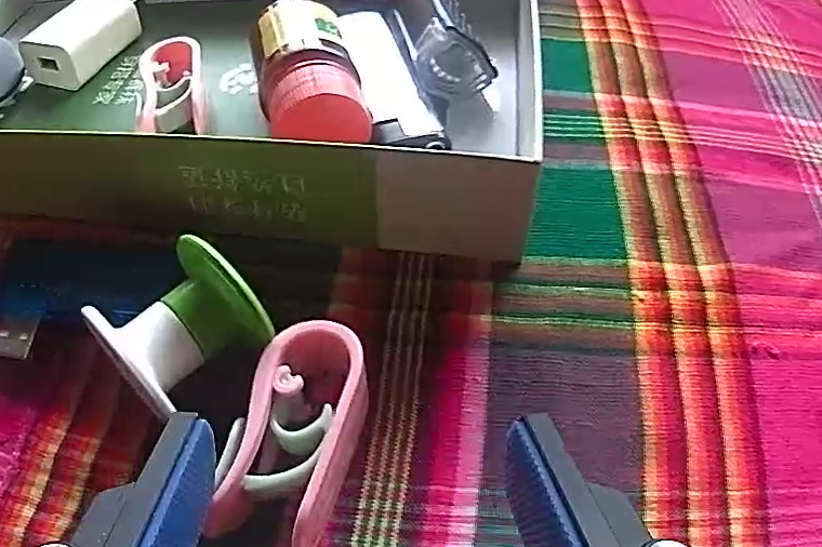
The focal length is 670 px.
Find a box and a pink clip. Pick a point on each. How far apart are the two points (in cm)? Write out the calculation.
Box: pixel (463, 202), depth ≈ 15.5 cm
Pink clip: pixel (313, 358), depth ≈ 13.8 cm
Offset across the image ≈ 4.8 cm
Depth offset = 15.5 - 13.8 = 1.7 cm
Distance = √(offset across the image² + depth offset²) = √(4.8² + 1.7²) = 5.1 cm
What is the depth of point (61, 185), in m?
0.177
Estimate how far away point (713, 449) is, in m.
0.130
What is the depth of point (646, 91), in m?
0.214
